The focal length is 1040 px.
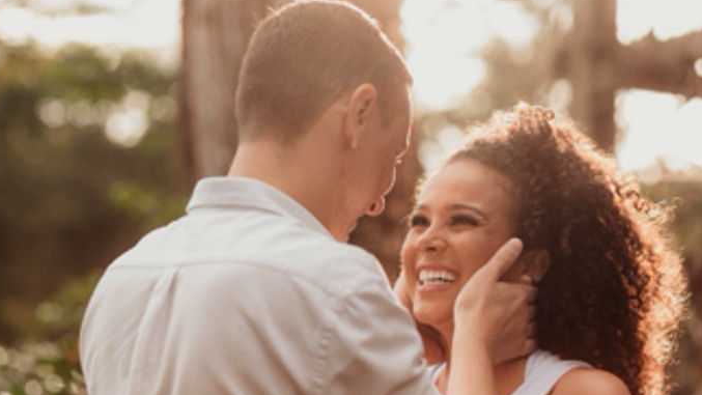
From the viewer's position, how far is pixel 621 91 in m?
5.71

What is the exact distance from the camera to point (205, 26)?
19.4ft

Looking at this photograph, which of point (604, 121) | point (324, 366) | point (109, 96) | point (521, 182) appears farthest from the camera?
point (109, 96)

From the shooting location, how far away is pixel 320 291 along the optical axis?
1714 mm

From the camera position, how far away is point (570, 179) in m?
2.74

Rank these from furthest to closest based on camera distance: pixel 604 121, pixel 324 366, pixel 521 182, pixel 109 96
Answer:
pixel 109 96, pixel 604 121, pixel 521 182, pixel 324 366

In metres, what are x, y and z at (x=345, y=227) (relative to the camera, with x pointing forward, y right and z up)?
(2.03, -0.01, -0.06)

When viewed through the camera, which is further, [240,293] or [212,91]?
[212,91]

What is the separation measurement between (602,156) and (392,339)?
4.78ft

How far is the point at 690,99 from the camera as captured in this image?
17.3 feet

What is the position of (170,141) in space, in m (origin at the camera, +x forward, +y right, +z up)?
(11.53, -2.00, 0.62)

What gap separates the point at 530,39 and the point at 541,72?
9970 mm

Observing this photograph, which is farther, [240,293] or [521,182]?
[521,182]

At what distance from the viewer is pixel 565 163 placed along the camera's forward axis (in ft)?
9.08

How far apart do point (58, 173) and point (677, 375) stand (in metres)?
23.1

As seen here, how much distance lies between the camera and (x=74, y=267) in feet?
101

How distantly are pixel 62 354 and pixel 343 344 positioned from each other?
233 inches

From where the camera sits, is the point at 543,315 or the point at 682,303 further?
the point at 682,303

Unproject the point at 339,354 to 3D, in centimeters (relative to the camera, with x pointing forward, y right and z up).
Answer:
(171, -2, -26)

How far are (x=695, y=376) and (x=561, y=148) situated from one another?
7.16 m

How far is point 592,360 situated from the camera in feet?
8.73

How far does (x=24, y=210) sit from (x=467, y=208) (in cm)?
2864

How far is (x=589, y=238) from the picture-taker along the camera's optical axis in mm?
2697
